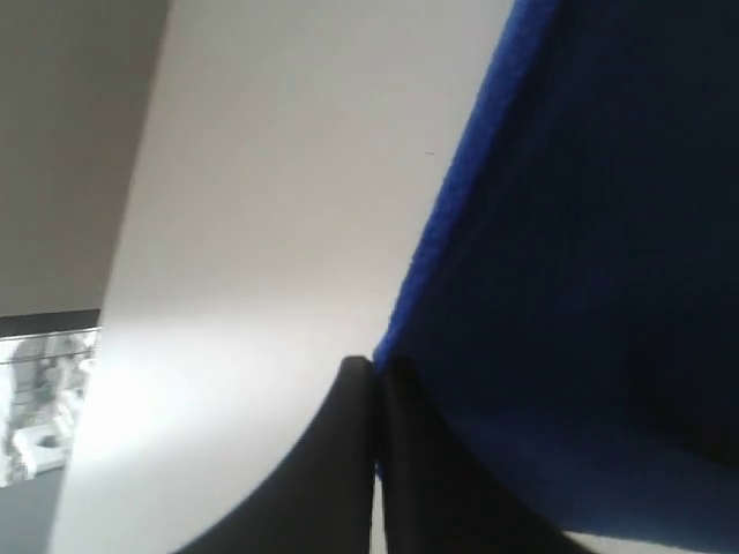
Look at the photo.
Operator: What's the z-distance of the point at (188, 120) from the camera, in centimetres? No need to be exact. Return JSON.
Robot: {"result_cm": 53}
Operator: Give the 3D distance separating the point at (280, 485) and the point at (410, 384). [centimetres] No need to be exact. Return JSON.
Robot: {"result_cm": 4}
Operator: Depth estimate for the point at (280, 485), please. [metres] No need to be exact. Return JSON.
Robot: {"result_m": 0.07}
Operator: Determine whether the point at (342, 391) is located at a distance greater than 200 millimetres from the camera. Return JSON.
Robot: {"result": false}
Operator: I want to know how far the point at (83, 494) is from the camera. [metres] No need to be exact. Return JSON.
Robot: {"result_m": 0.66}
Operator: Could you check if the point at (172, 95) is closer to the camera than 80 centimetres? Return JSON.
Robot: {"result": true}
